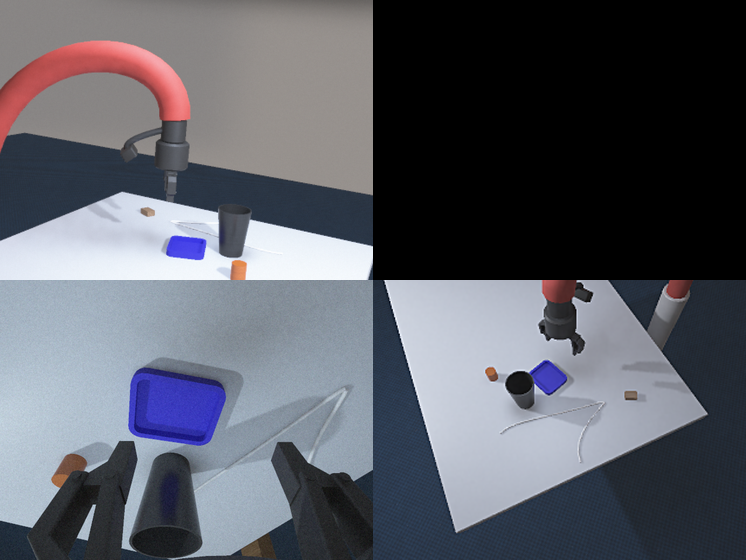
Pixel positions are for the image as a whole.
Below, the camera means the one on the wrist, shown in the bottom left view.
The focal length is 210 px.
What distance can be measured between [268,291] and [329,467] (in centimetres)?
25.9

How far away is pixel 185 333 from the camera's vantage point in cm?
19.6

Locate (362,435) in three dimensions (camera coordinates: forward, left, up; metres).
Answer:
(0.273, -0.226, -0.021)

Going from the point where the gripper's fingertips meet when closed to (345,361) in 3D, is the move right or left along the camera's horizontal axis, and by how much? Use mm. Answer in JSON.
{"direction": "right", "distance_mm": 149}

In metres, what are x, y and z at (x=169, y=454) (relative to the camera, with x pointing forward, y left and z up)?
(0.286, 0.023, -0.046)

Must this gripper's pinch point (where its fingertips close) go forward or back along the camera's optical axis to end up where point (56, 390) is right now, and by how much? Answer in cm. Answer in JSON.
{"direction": "forward", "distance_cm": 11.1}

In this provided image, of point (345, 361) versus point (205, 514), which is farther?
point (205, 514)

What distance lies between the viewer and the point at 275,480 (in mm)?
327

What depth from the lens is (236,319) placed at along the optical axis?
0.622 ft

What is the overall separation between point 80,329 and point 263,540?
160.3 cm

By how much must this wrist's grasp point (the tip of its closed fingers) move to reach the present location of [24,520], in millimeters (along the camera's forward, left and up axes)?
(271, 309, -167)

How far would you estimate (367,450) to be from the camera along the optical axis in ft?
0.95

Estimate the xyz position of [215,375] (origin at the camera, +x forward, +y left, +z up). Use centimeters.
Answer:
(22.2, -3.1, 4.6)

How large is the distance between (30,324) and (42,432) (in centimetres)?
13.3

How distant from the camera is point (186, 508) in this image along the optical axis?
22.1 cm

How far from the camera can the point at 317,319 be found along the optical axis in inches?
7.46

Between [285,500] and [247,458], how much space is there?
13.2 centimetres

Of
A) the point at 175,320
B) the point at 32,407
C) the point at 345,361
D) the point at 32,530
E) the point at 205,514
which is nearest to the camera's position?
the point at 32,530

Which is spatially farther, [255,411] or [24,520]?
[24,520]

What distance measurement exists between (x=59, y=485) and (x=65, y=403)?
111mm

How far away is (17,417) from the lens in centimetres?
25.2

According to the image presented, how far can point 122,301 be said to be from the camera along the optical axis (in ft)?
0.59

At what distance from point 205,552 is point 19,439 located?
0.43 m

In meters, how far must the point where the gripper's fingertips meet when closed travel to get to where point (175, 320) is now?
0.13

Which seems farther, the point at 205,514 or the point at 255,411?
the point at 205,514

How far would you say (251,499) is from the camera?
0.35 metres

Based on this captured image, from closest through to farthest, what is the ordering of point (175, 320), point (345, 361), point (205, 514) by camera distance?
1. point (175, 320)
2. point (345, 361)
3. point (205, 514)
